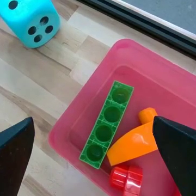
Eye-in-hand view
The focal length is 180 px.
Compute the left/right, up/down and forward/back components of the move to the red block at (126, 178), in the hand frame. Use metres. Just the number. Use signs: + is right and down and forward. [+0.044, +0.112, +0.070]
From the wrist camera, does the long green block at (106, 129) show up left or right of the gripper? right
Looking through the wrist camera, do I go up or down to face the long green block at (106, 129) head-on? down
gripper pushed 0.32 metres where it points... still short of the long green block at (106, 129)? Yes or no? No.
